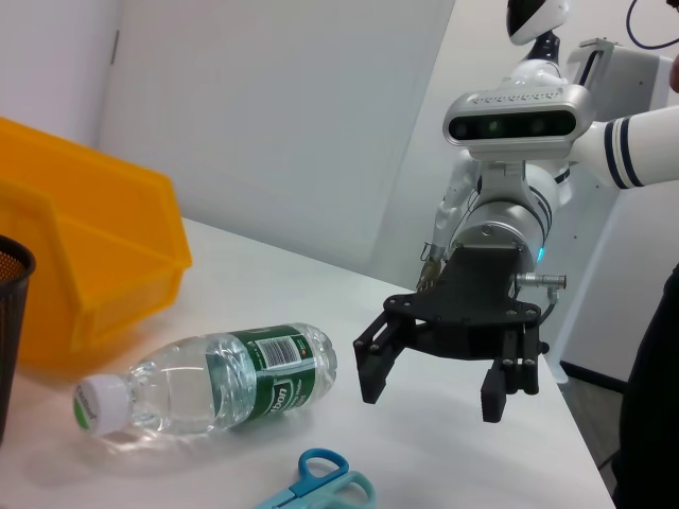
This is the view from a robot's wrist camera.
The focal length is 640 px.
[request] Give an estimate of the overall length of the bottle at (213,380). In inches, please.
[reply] 7.0 inches, roughly.
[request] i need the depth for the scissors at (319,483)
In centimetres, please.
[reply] About 38.1 centimetres.
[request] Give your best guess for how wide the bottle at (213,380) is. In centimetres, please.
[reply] Around 5.8 centimetres across.
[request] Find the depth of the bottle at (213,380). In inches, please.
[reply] I'd say 15.2 inches.
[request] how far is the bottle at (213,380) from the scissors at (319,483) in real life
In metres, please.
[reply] roughly 0.087 metres
